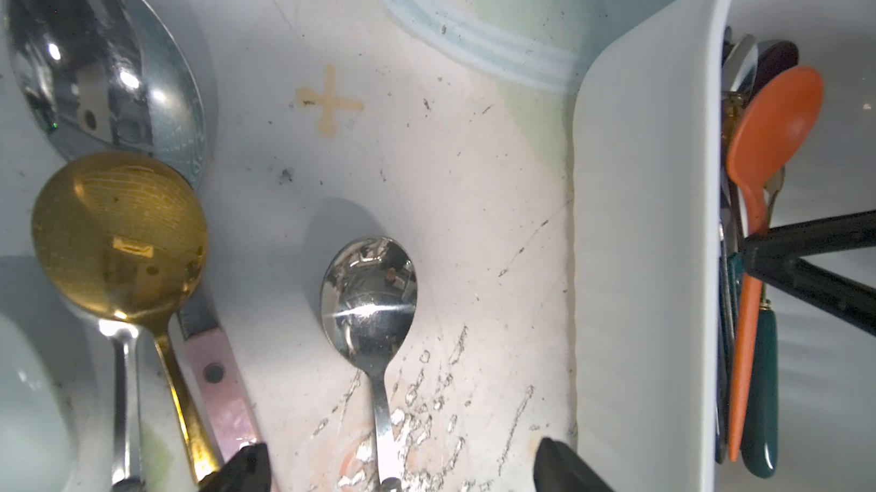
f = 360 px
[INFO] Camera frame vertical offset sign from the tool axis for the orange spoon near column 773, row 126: Up
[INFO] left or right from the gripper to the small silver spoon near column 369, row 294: Left
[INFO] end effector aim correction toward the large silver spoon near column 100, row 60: Left 75 millimeters and up 84 millimeters
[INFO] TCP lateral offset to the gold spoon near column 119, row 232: Left 77 millimeters
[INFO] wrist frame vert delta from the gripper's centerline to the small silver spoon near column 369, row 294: Up 18 millimeters
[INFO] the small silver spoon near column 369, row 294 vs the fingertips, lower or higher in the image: Higher
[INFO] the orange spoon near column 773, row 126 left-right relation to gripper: Right
